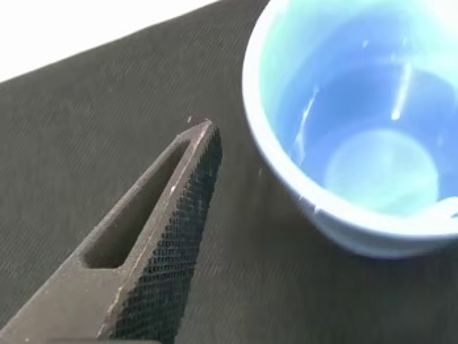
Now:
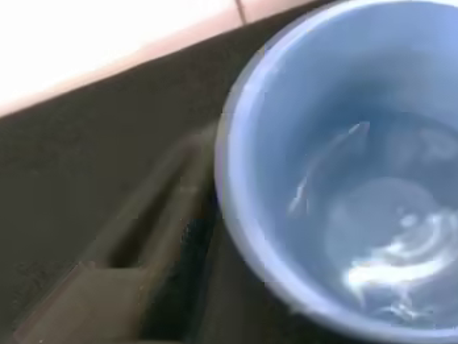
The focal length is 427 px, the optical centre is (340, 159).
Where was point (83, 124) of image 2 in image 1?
[92, 84]
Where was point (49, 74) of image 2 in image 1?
[58, 37]
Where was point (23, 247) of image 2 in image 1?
[38, 197]
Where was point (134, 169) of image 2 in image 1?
[142, 125]
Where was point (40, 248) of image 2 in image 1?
[54, 198]
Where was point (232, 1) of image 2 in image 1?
out of view
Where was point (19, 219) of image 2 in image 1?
[34, 172]
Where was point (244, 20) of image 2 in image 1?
out of view
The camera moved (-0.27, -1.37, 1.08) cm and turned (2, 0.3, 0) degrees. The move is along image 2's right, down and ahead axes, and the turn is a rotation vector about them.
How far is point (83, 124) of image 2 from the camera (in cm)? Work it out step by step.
In image 1: (92, 84)
Lens distortion: small
With the camera's turn undone = (92, 84) rotated by (-2, -0.3, 0) degrees = (90, 99)
Disparity in y = 99 − 124 = -25 px
Pixels from centre = 99 − 159 = -60 px
Depth = (focal length × move down − pixels from centre × move ahead) / disparity = (427 × (-1.37) − (-60) × 1.08) / (-25) = (-584.99 − (-64.8)) / (-25) = -520.19 / (-25) = 20.8 cm
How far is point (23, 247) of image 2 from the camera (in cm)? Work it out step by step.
In image 1: (38, 197)
Lens distortion: too large to triangulate
Depth by eye ≈ 18.1 cm
